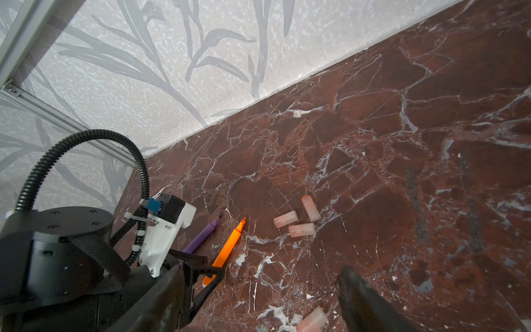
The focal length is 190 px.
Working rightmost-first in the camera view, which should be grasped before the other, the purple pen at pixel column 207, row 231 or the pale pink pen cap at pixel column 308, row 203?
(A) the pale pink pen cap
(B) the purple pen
A
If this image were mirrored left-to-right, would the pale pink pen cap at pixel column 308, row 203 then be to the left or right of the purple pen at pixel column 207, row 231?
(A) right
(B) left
B
